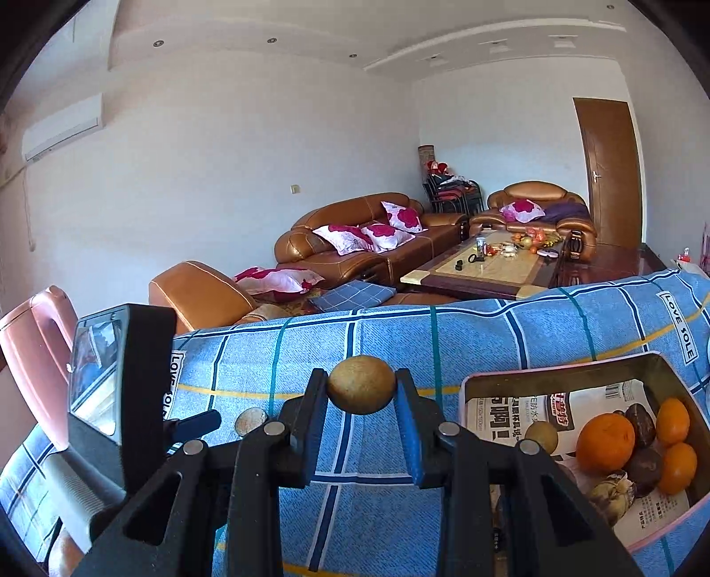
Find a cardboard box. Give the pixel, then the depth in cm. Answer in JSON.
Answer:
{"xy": [564, 369], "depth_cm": 16.0}

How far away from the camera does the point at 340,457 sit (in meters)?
0.193

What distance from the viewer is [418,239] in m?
2.529

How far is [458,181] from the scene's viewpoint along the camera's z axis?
3.333m

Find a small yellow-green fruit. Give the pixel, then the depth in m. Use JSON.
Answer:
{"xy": [542, 436], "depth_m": 0.140}

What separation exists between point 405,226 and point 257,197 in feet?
4.996

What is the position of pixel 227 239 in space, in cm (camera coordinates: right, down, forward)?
(-111.1, -56.1, 209.5)

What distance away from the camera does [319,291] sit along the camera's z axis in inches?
61.43

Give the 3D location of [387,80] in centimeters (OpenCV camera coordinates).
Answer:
(45.3, -344.9, 310.8)

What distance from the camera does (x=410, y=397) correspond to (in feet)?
0.304

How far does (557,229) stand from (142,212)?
3855mm

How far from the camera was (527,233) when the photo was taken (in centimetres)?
168.5

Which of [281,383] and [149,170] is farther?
[149,170]

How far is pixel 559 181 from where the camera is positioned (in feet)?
8.840

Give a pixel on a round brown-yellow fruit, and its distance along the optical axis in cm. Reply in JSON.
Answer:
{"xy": [362, 385], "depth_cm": 10.5}

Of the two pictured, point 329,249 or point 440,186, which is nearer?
point 329,249

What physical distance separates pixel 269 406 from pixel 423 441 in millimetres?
209

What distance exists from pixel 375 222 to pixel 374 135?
4.653ft

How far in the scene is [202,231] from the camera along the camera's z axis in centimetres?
191.6

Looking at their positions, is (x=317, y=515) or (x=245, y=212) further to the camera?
(x=245, y=212)
